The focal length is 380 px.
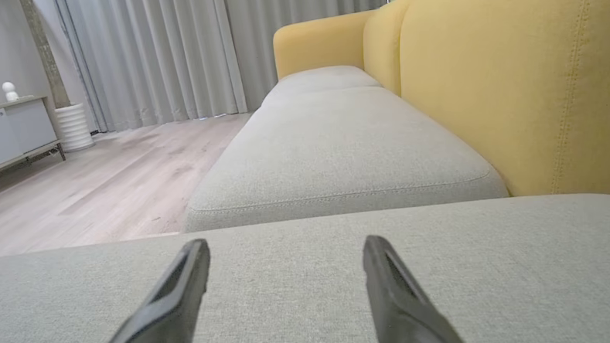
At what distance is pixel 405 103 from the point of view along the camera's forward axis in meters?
1.16

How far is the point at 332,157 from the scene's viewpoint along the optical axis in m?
0.71

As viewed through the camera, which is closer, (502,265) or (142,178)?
(502,265)

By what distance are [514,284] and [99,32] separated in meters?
4.22

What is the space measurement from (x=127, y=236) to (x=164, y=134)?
2060mm

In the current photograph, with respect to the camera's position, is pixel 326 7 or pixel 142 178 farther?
pixel 326 7

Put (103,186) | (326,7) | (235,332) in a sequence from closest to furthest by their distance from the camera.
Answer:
(235,332) → (103,186) → (326,7)

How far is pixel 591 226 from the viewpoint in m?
0.36

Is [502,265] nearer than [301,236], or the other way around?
[502,265]

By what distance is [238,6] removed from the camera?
11.750 feet

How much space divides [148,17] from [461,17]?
3.43 metres

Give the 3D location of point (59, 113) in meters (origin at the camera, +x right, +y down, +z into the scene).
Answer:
(-1.983, -0.475, 3.011)

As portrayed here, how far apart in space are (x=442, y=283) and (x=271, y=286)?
0.14m

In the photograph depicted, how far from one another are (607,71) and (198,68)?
3.61 m

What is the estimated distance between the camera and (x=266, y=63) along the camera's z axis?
12.182ft

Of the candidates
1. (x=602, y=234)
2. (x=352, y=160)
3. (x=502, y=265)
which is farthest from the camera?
(x=352, y=160)

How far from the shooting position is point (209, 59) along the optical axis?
12.094ft

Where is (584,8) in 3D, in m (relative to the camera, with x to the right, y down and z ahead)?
(0.347, -0.202, 0.511)

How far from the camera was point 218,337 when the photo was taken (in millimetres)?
254

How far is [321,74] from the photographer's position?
2258mm

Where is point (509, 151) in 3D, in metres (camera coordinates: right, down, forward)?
(0.336, -0.032, 0.654)

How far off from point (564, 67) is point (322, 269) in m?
0.45

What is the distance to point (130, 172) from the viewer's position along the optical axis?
227.0 centimetres
